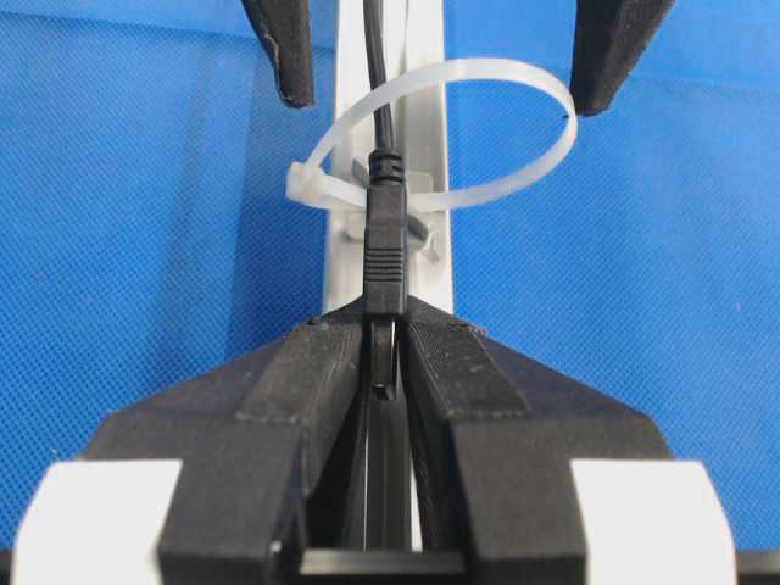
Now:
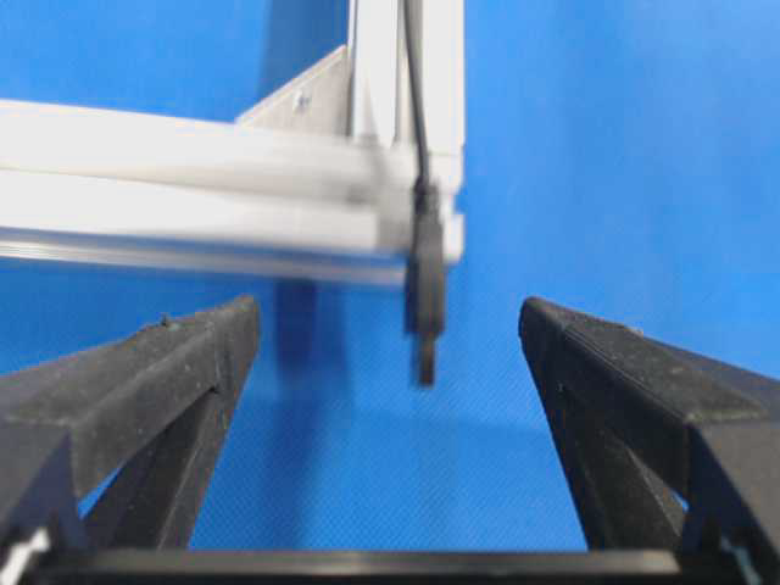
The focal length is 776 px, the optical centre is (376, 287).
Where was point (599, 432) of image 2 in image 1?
on the gripper
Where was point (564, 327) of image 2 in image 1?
on the gripper
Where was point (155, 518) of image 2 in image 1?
on the gripper
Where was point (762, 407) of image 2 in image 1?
on the gripper
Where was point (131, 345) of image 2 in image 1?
on the gripper
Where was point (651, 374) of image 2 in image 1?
on the gripper
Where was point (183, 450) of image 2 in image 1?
on the gripper
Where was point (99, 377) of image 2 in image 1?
on the gripper
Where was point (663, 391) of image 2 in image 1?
on the gripper
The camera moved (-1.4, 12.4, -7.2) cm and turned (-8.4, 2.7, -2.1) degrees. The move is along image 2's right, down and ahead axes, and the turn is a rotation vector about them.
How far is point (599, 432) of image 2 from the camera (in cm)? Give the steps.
In image 1: it moves with the camera, so can't triangulate
Estimated depth ≈ 12.9 cm
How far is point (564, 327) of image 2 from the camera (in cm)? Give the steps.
In image 1: it moves with the camera, so can't triangulate
Estimated depth ≈ 13.1 cm
